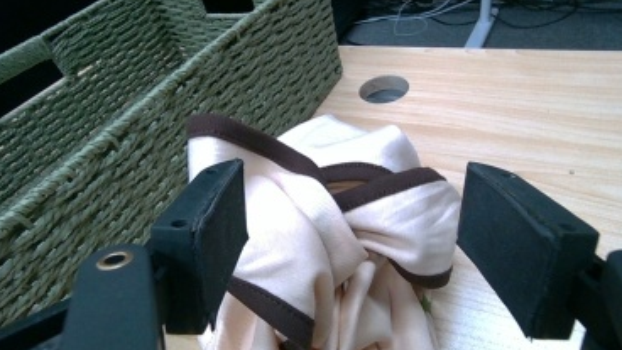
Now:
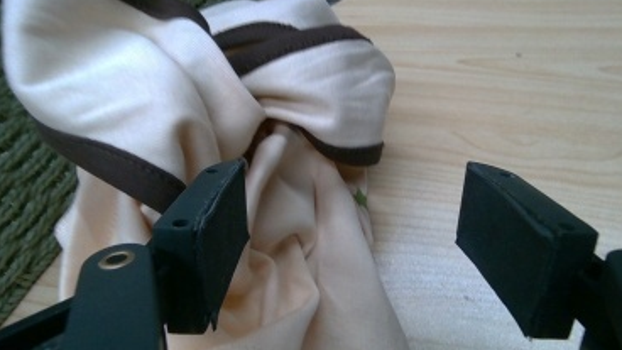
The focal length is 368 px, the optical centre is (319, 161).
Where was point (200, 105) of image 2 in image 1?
[324, 254]
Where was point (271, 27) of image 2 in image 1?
[366, 168]
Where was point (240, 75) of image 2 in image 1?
[344, 214]
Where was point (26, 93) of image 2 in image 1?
hidden
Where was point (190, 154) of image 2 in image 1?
[319, 299]
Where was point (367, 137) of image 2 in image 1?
[441, 266]
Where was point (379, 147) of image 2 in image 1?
[449, 271]
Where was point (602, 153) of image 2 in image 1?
out of view
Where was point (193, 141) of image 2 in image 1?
[322, 287]
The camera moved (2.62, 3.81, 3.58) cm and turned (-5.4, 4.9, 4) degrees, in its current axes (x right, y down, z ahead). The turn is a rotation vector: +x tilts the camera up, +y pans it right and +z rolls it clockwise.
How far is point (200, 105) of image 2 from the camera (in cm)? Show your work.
Match in image 1: (324, 254)
Lens distortion: small
Without the rotation = (324, 254) rotated by (5.4, -4.9, -4) degrees = (298, 219)
Shift in y = 219 - 105 = 114 px
Pixels from centre = 219 - 161 = 58 px
Depth = (focal length * move down - pixels from centre * move ahead) / shift = (368 * 3.81 - 58 * 3.58) / 114 = (1402.08 - 207.64) / 114 = 1194.44 / 114 = 10.5 cm
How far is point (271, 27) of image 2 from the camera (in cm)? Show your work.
Match in image 1: (366, 168)
Lens distortion: small
Without the rotation = (366, 168) rotated by (5.4, -4.9, -4) degrees = (334, 131)
Shift in y = 131 - 27 = 104 px
Pixels from centre = 131 - 161 = -30 px
Depth = (focal length * move down - pixels from centre * move ahead) / shift = (368 * 3.81 - (-30) * 3.58) / 104 = (1402.08 - (-107.4)) / 104 = 1509.48 / 104 = 14.5 cm
